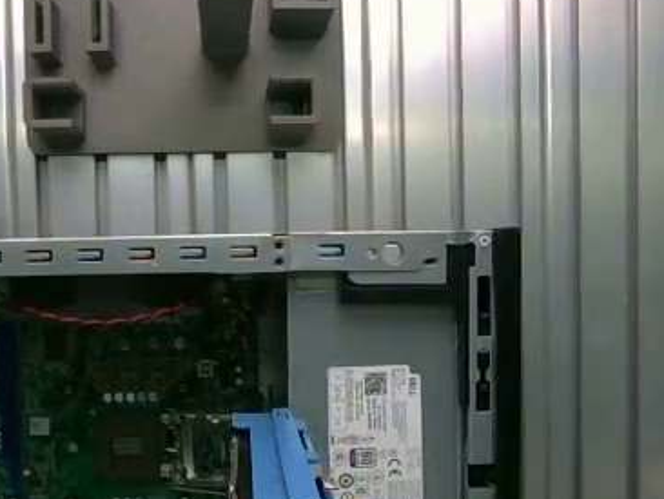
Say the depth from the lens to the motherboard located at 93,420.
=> 44.4 cm.
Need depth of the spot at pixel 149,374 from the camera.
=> 44.9 cm.
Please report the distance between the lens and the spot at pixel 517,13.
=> 51.3 cm.
